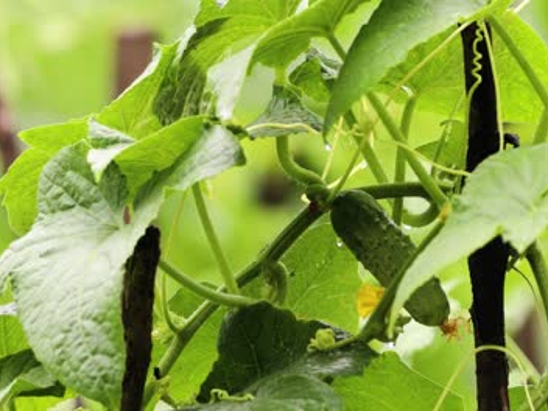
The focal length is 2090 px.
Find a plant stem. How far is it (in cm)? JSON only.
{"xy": [240, 281], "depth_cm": 129.6}
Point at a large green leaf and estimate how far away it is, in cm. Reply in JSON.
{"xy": [89, 260], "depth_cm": 113.6}
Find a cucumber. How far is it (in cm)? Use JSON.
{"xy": [385, 251], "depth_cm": 125.8}
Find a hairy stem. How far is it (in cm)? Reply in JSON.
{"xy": [544, 94], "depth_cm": 123.7}
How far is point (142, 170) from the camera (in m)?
1.205
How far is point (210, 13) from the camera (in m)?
1.240
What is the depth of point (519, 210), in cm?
108.8
